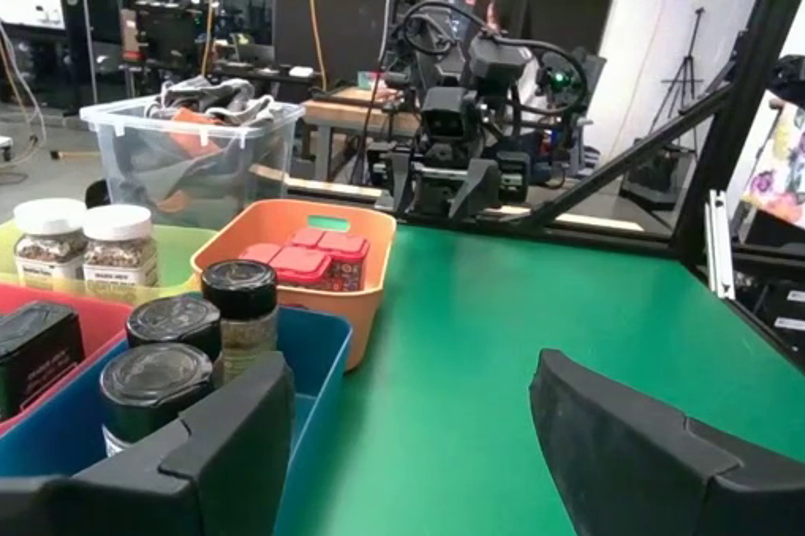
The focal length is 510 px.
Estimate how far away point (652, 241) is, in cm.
78.7
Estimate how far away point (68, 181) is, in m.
3.869
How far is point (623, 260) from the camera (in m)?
0.718
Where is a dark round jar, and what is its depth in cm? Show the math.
Pixel: (157, 378)
Endpoints: (106, 412), (203, 354)
Size in the image = √((203 - 106)² + (412 - 354)²) = 113 px
Physical size ≈ 4.2 cm
Distance from the camera = focal length · physical size / size in the image = 510 · 4.2 / 113 = 19.0 cm
